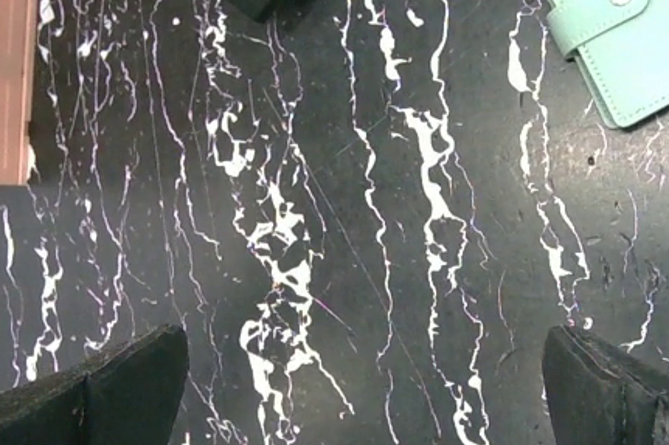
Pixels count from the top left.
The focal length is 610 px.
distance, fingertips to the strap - 0.210 metres.
